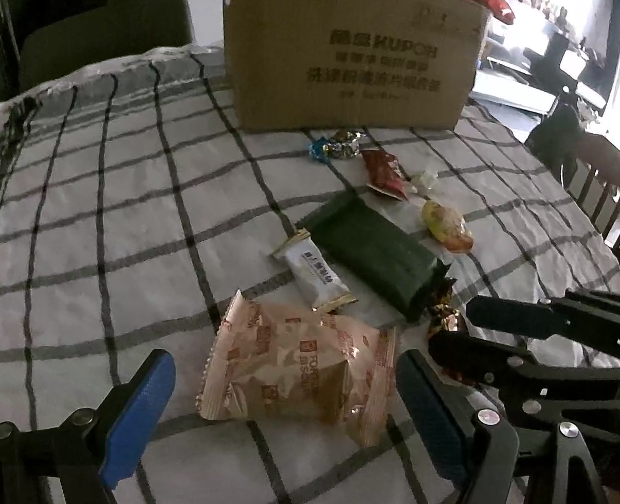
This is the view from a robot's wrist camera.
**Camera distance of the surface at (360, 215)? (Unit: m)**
0.201 meters

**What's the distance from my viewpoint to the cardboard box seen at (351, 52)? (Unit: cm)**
21.2 centimeters

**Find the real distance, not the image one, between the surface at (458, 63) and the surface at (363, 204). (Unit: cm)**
18.3 centimeters

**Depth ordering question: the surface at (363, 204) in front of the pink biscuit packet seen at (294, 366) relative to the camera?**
No

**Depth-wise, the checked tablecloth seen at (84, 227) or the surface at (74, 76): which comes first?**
The checked tablecloth seen at (84, 227)

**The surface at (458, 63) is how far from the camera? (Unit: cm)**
23.6 centimeters

